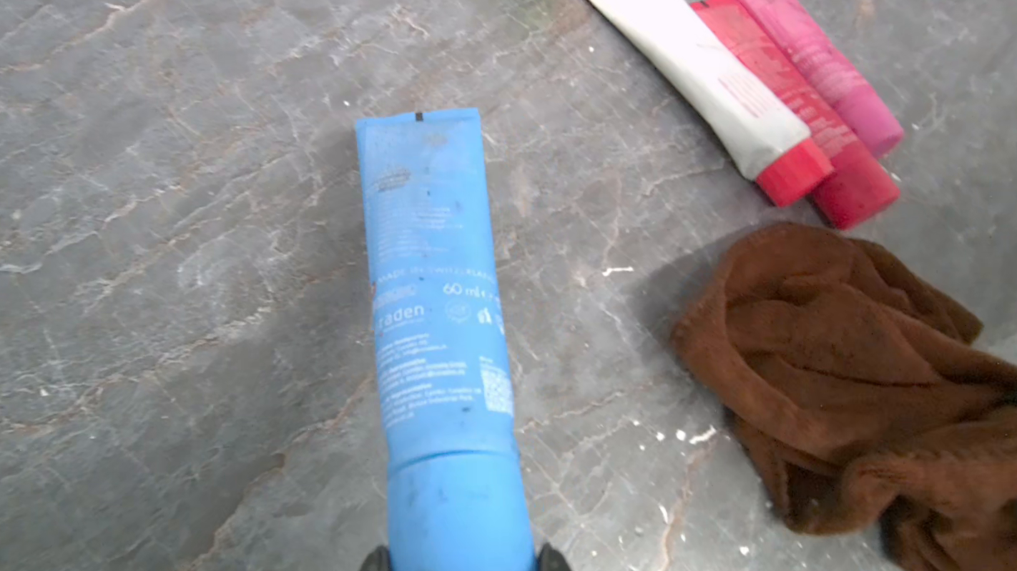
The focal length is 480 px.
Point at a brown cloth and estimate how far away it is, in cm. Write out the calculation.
Location: (859, 389)
Edges: (833, 533), (970, 347)
Apparent size = √((970 - 833)² + (533 - 347)²) = 231 px
Real size ≈ 9.0 cm
Distance from the camera = focal length × real size / apparent size = 480 × 9.0 / 231 = 18.7 cm
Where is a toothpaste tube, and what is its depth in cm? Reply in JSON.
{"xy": [859, 190], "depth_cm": 23.3}
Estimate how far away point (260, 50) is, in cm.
22.1
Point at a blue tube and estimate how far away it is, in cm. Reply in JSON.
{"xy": [463, 559], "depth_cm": 8.1}
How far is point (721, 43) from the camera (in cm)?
26.3
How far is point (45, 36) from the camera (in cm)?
20.2
